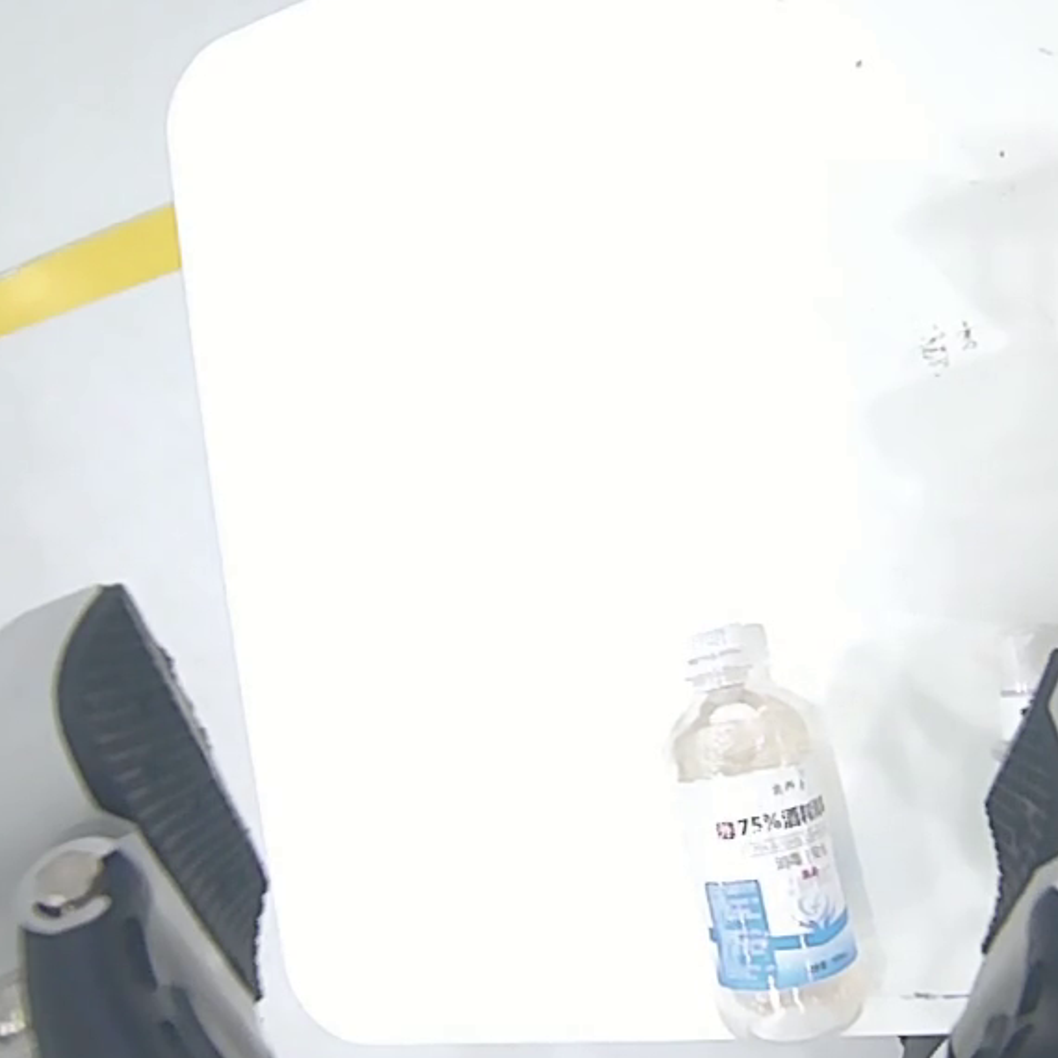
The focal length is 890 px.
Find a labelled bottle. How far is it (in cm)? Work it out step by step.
Pixel: (765, 836)
Edges: (717, 628), (812, 1039)
Apparent span = sqrt((812 - 717)^2 + (1039 - 628)^2) = 422 px
True span ≈ 17.8 cm
Depth = focal length * true span / apparent span = 890 * 17.8 / 422 = 37.5 cm
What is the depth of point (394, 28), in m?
0.48
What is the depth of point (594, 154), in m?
0.45
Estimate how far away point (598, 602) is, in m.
0.45
